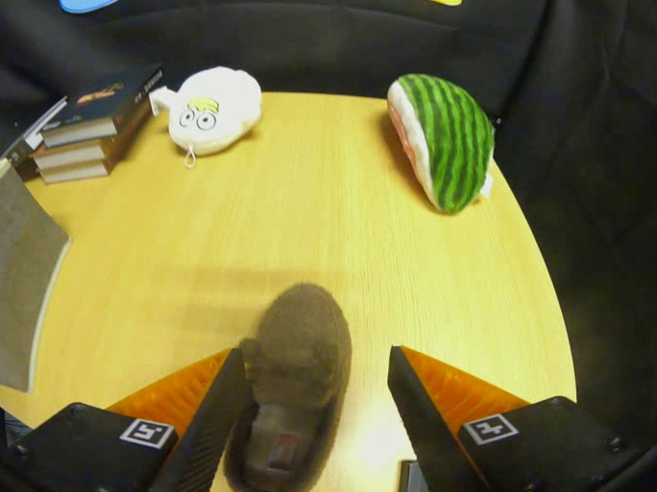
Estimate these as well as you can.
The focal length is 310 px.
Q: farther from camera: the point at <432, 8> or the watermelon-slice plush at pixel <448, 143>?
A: the point at <432, 8>
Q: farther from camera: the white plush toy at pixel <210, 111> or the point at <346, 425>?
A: the white plush toy at pixel <210, 111>
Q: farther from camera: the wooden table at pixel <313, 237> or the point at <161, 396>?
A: the wooden table at pixel <313, 237>
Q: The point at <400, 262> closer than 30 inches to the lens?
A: yep
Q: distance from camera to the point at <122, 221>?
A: 376 millimeters
